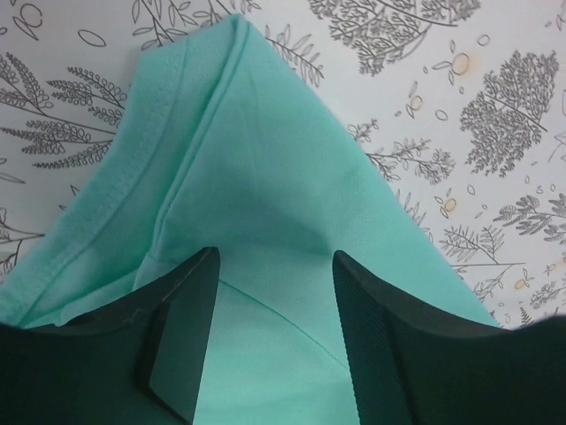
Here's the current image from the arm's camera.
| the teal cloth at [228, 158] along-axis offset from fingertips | 1 inch |
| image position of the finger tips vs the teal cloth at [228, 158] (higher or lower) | lower |
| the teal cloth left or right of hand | left |
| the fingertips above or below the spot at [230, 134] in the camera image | below |
